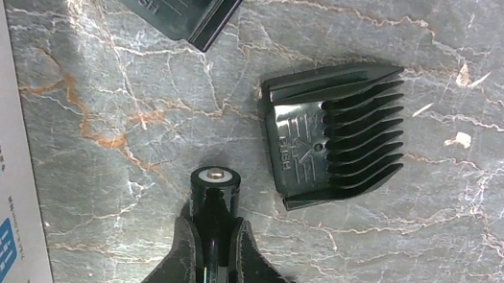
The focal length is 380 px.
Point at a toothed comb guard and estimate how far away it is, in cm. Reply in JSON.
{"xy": [332, 121], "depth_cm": 12.6}
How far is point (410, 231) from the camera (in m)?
0.164
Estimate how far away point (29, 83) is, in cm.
12.5
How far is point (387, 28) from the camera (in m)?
0.126
